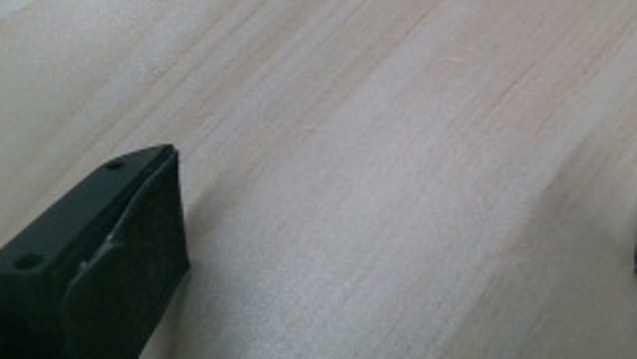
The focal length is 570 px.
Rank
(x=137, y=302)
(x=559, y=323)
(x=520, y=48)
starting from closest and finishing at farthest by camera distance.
(x=137, y=302) < (x=559, y=323) < (x=520, y=48)

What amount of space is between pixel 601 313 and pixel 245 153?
0.075 meters

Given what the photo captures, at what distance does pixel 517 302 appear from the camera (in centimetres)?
10.3

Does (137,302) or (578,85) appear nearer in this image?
(137,302)

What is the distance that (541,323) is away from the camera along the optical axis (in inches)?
3.99

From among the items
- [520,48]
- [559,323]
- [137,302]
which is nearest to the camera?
[137,302]

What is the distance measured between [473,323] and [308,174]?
0.140ft

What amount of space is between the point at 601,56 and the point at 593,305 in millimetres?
56

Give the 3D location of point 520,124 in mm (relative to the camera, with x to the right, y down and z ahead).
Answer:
(43, -12, 117)

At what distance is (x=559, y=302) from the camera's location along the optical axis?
102mm

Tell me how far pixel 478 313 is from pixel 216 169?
59 millimetres

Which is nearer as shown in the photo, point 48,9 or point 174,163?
point 174,163

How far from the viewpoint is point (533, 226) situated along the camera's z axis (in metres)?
0.108

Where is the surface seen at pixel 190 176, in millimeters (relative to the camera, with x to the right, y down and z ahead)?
(-26, -1, 119)

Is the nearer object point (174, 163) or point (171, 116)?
point (174, 163)

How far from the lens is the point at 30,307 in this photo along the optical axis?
64 millimetres

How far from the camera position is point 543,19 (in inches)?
5.01

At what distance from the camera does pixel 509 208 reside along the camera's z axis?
110 mm

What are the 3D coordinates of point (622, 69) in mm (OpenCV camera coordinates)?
(67, -24, 120)

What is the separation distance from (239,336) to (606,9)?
10.9cm

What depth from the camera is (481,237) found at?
0.356 ft

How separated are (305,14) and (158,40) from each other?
0.114ft

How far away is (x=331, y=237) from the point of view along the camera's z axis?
11.1 cm
